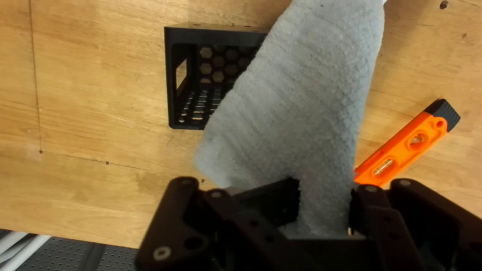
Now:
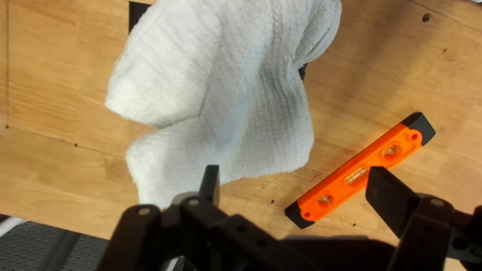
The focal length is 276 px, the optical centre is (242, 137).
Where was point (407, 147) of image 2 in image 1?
[432, 135]
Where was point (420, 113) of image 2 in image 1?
[443, 100]
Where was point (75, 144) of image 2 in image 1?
[106, 162]
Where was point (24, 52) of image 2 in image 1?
[51, 78]
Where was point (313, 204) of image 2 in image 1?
hidden
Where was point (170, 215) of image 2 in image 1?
on the gripper
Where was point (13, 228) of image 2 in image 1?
[43, 243]
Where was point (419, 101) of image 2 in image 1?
[441, 88]
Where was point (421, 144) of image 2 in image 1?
[447, 130]
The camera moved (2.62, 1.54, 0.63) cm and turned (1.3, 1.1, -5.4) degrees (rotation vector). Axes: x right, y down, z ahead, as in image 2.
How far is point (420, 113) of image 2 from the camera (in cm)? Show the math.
Match in image 1: (443, 100)
Lens distortion: small
Without the rotation = (443, 100) rotated by (-1.3, -1.1, 5.4) degrees = (437, 125)
Parallax in x = 437 - 420 = 17 px
Pixels from centre = 437 - 242 = 195 px
Depth = (focal length * move right - pixels from centre * move ahead) / parallax = (276 * 2.62 - 195 * 0.63) / 17 = (723.12 - 122.85) / 17 = 600.27 / 17 = 35.3 cm
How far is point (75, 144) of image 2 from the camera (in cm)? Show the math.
Match in image 1: (106, 162)
Lens distortion: small
Without the rotation = (106, 162) rotated by (-1.3, -1.1, 5.4) degrees = (97, 155)
Parallax in x = 97 - 75 = 22 px
Pixels from centre = 97 - 242 = -145 px
Depth = (focal length * move right - pixels from centre * move ahead) / parallax = (276 * 2.62 - (-145) * 0.63) / 22 = (723.12 - (-91.35)) / 22 = 814.47 / 22 = 37.0 cm
